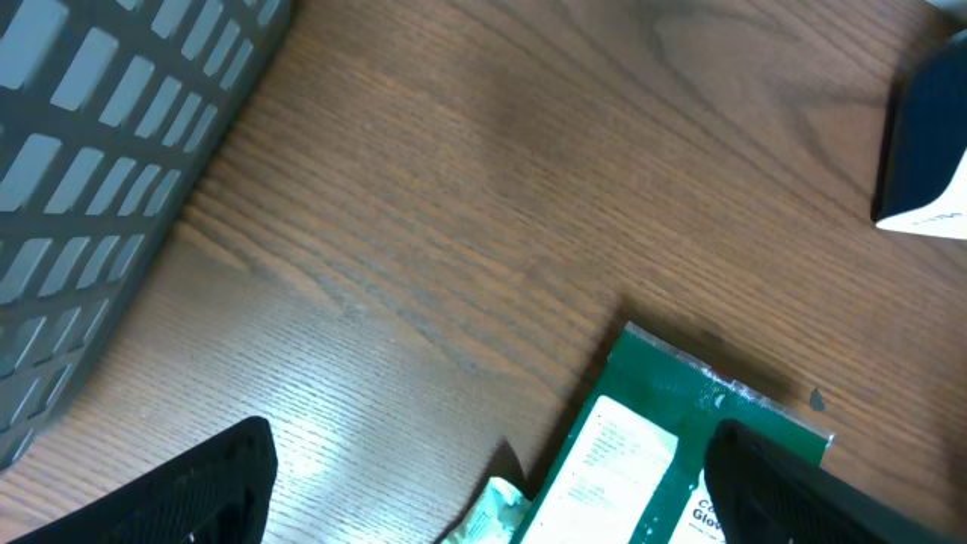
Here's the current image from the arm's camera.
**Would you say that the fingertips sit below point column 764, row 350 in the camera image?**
yes

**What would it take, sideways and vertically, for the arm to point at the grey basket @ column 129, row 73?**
left: 12.2 cm / up: 6.0 cm

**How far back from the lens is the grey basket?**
16.7 cm

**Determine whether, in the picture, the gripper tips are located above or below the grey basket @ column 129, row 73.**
below

